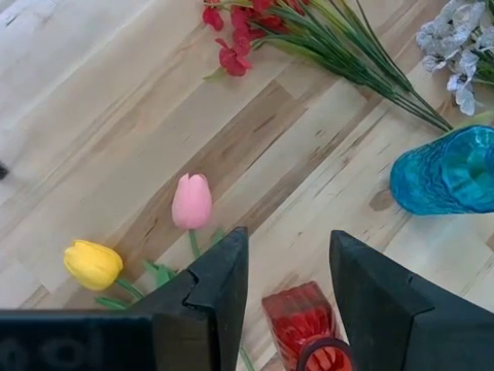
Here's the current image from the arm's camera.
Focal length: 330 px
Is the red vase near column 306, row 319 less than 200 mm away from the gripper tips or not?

Yep

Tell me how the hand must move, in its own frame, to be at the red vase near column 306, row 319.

18 mm to the right; 105 mm down; 85 mm forward

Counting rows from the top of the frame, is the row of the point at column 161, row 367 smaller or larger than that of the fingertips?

Larger

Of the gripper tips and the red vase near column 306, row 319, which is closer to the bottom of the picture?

The red vase near column 306, row 319

